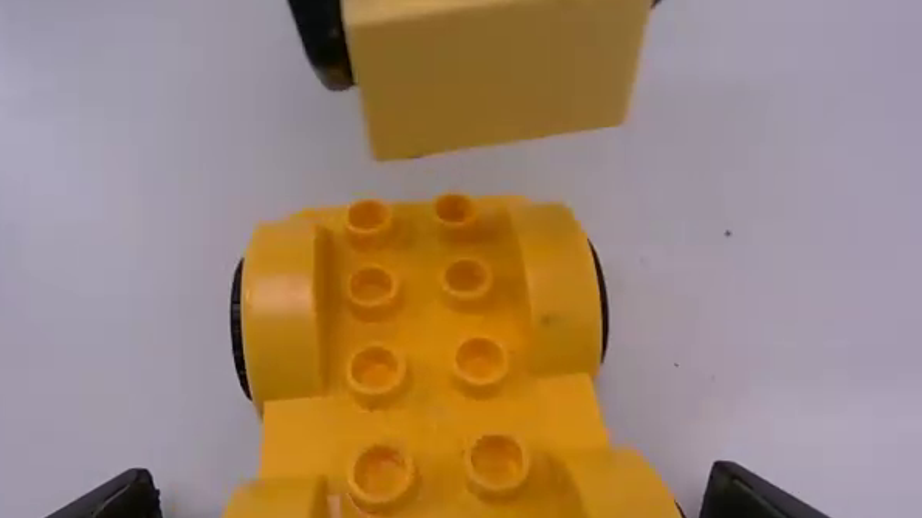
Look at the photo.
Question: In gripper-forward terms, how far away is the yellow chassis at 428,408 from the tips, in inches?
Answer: 0.2 in

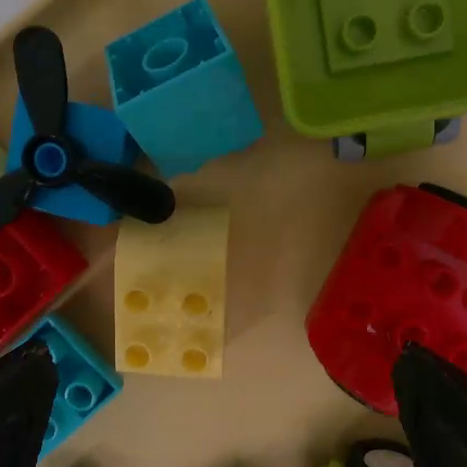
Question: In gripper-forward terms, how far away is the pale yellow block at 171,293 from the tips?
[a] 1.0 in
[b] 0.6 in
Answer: a

